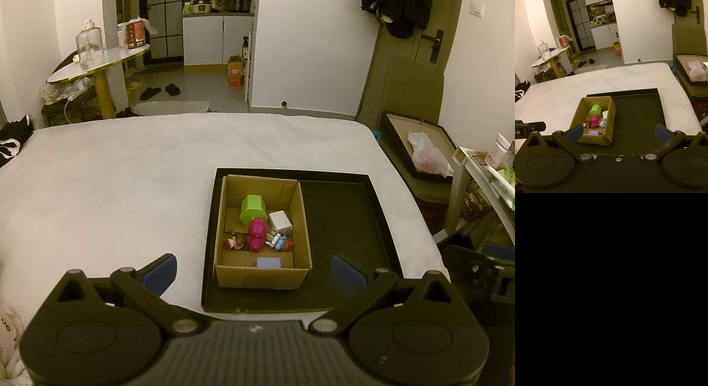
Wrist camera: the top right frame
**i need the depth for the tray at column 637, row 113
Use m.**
Roughly 0.486 m from the viewpoint.

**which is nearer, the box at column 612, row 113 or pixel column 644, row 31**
The box at column 612, row 113 is nearer.

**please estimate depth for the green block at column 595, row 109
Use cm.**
The green block at column 595, row 109 sits about 48.4 cm away.

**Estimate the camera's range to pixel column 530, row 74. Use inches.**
Around 57.9 in.

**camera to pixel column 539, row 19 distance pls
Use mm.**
Maybe 1243 mm.

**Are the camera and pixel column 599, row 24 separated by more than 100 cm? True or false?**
True

